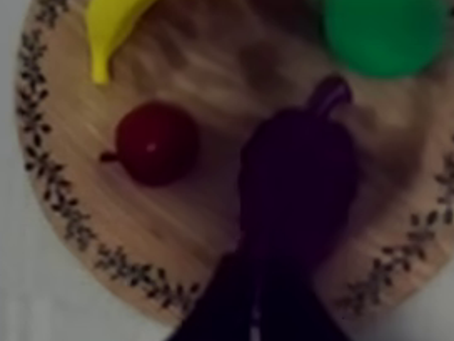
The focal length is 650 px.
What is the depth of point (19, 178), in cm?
41.0
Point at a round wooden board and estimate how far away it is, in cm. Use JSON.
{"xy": [224, 55], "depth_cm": 38.4}
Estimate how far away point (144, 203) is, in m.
0.389
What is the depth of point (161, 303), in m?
0.382
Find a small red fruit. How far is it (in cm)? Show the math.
Position in the image: (154, 152)
Opposite edges: (118, 123), (194, 163)
Apparent size = √((194 − 118)² + (163 − 123)²) = 86 px
True size ≈ 4.9 cm
Depth = focal length × true size / apparent size = 650 × 4.9 / 86 = 37.0 cm
